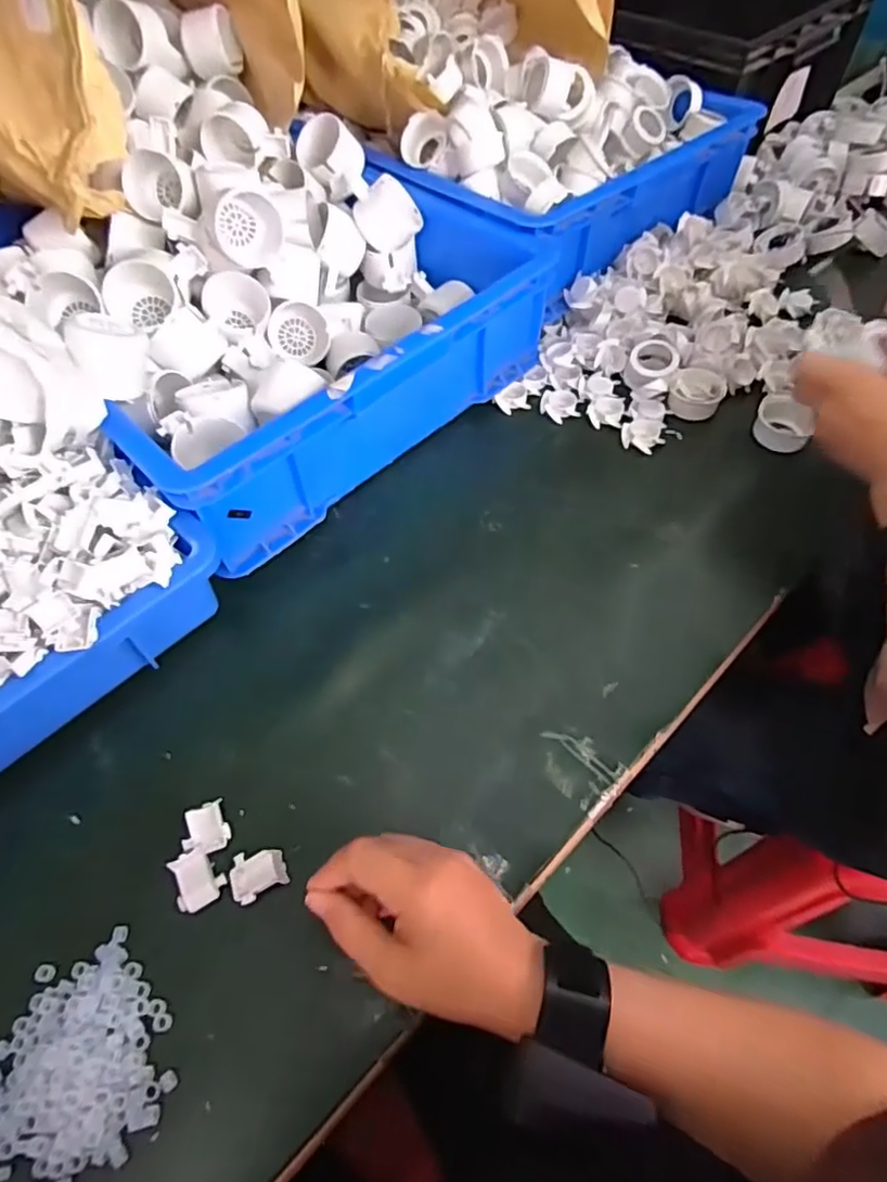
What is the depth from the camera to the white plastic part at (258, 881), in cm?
40.9
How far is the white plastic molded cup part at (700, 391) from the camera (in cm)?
64.5
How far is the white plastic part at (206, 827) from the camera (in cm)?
42.4
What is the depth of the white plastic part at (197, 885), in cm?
40.5
